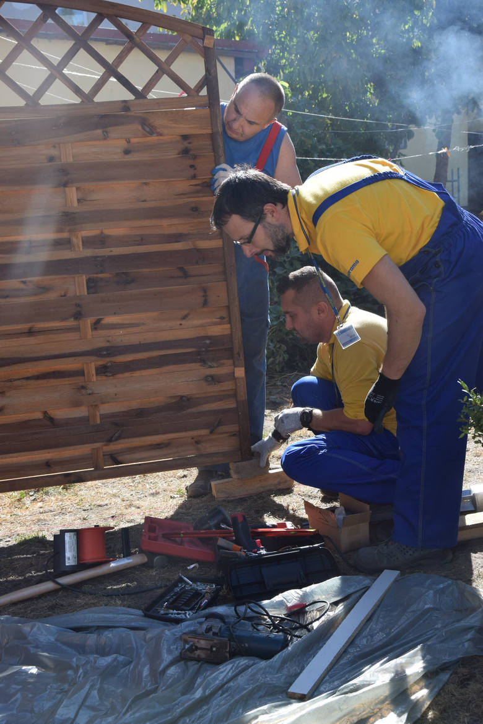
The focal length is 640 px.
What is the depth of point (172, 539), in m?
3.01
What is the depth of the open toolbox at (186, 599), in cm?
254.5
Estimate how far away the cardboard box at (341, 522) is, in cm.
294.5
